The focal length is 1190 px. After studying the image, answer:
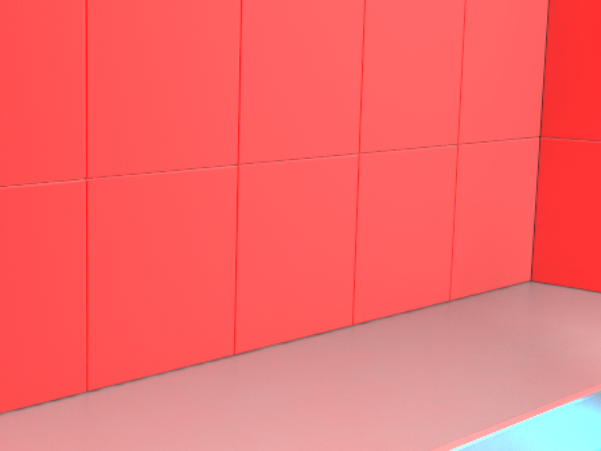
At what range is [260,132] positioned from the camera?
10.1 ft

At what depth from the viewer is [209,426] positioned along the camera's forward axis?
254 cm

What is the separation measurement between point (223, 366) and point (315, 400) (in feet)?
1.13

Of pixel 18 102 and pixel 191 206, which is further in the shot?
pixel 191 206

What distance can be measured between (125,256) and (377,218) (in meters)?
0.98

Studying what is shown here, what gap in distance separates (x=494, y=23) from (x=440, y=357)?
4.02 ft

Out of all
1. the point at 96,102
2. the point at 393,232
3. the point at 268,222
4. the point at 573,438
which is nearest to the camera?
the point at 96,102

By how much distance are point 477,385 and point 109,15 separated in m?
1.24

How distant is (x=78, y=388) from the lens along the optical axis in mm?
2718

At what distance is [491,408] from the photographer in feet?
9.02

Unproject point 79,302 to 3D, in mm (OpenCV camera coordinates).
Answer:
(-504, 175, 2692)

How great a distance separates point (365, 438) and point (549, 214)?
188 centimetres

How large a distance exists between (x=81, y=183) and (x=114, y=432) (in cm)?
57

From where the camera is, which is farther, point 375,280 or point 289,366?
point 375,280

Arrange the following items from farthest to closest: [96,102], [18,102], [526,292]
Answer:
[526,292] → [96,102] → [18,102]

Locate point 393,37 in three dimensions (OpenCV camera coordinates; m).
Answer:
(0.26, -0.54, 3.48)

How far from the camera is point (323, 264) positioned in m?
3.36

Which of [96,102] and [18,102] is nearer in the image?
[18,102]

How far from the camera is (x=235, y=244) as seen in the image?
308cm

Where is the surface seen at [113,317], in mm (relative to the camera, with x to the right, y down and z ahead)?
(-439, 215, 2775)

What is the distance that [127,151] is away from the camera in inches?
108

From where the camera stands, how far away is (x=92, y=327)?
2.73 metres

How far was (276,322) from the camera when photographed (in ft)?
10.6
